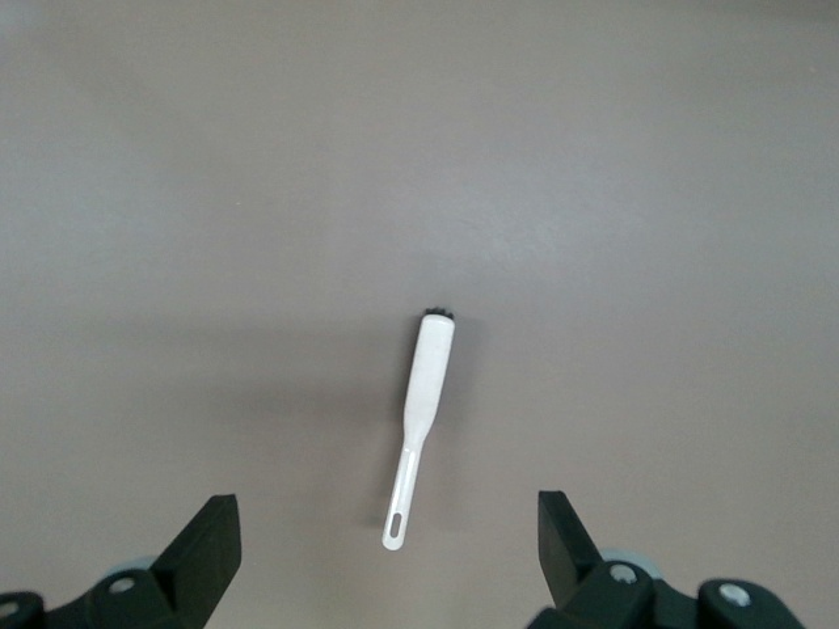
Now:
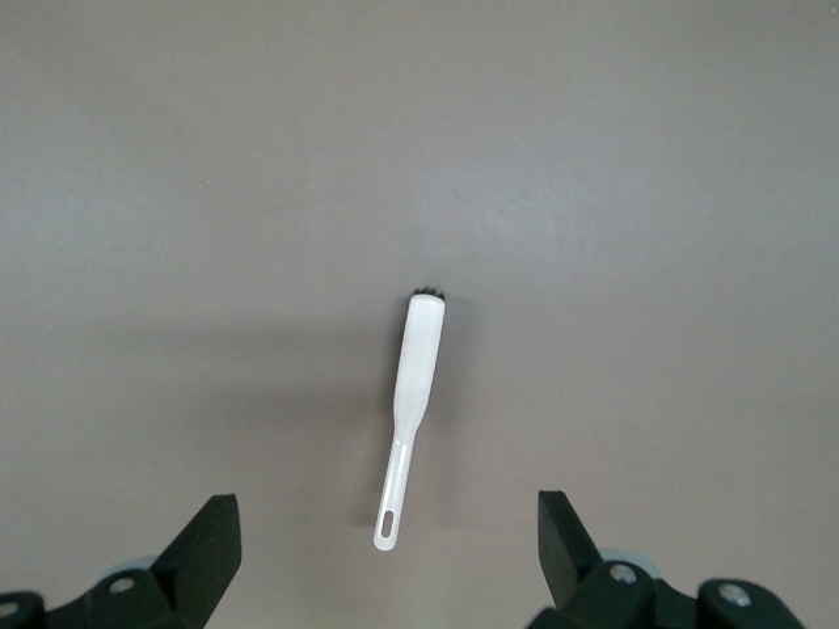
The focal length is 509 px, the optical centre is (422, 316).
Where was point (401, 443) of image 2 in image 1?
[410, 451]
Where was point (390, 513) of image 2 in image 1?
[398, 515]
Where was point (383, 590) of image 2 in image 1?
[388, 588]
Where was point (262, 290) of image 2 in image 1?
[285, 305]
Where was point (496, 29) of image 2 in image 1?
[507, 74]
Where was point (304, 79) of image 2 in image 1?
[330, 113]
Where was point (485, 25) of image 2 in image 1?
[497, 70]
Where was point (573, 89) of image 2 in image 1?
[576, 130]
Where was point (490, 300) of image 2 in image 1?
[496, 321]
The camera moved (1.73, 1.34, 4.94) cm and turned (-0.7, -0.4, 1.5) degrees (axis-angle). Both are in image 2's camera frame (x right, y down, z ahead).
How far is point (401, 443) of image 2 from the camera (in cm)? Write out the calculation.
Match in image 1: (410, 451)
Lens distortion: small
Corrected for the turn = (410, 451) rotated by (0.7, 0.4, -1.5) degrees = (417, 445)
Shift in x = 417 - 401 = 16 px
Pixels from centre = 417 - 422 = -5 px
Depth = (focal length · move right - pixels from centre · move ahead) / shift = (509 · 1.73 - (-5) · 4.94) / 16 = (880.57 - (-24.7)) / 16 = 905.27 / 16 = 56.6 cm
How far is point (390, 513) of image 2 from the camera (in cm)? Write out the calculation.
Match in image 1: (398, 515)
Lens distortion: small
Corrected for the turn = (398, 515) rotated by (0.7, 0.4, -1.5) degrees = (407, 508)
Shift in x = 407 - 390 = 17 px
Pixels from centre = 407 - 422 = -15 px
Depth = (focal length · move right - pixels from centre · move ahead) / shift = (509 · 1.73 - (-15) · 4.94) / 17 = (880.57 - (-74.1)) / 17 = 954.67 / 17 = 56.2 cm
